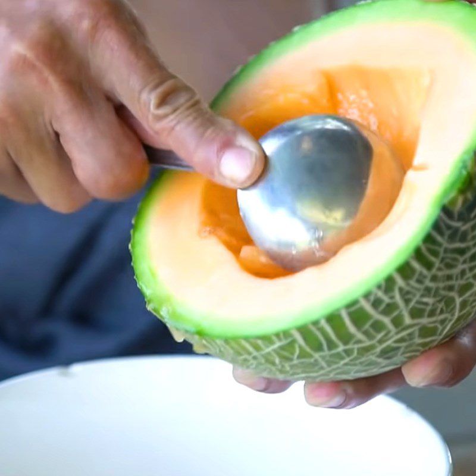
Distance (the spoon handle seen at <166, 159>, the metal spoon seen at <301, 187>): 7.6 cm
camera range to the spoon handle: 50.8 cm
the metal spoon breadth: 5.5 cm
viewer distance to the metal spoon: 45.4 cm
